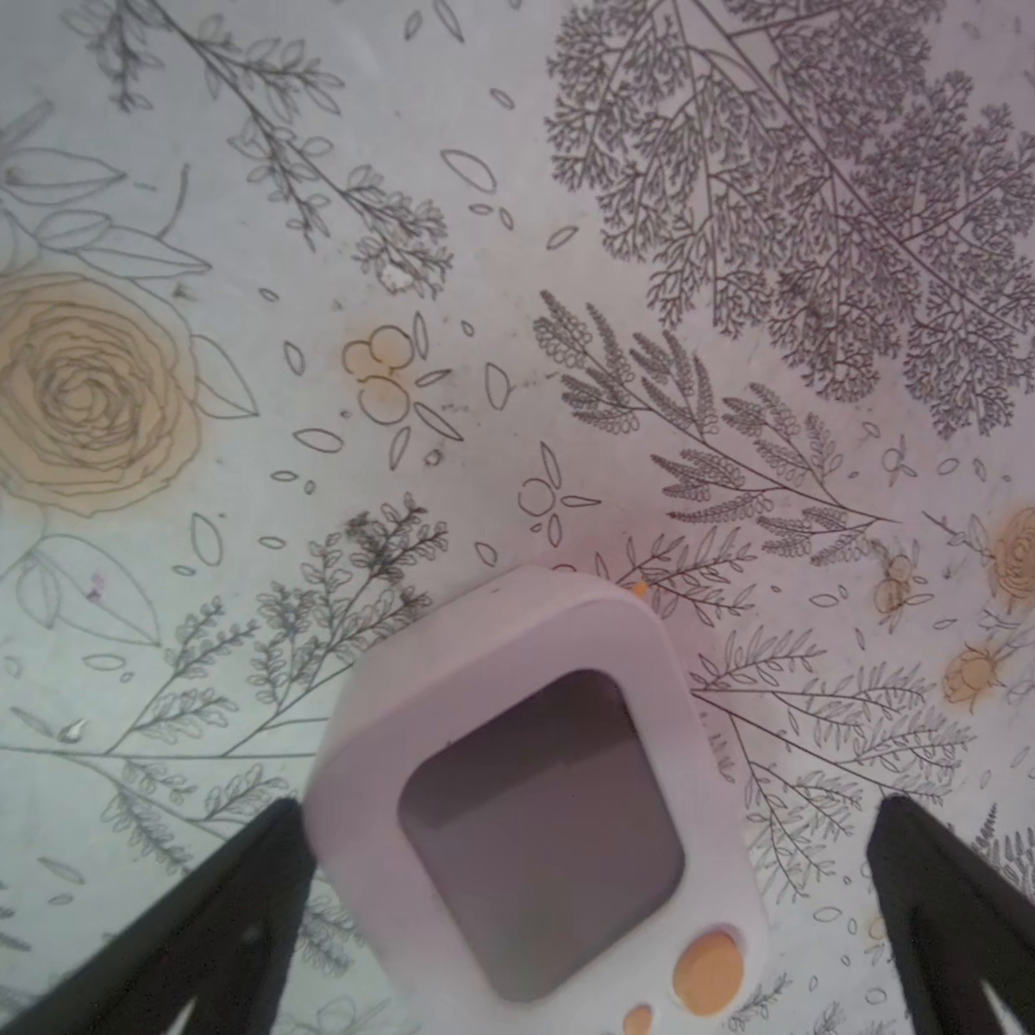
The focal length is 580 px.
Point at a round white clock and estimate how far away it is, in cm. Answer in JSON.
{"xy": [620, 878], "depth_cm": 11.0}
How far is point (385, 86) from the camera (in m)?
0.106
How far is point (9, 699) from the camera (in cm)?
10.8
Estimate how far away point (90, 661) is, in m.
0.110
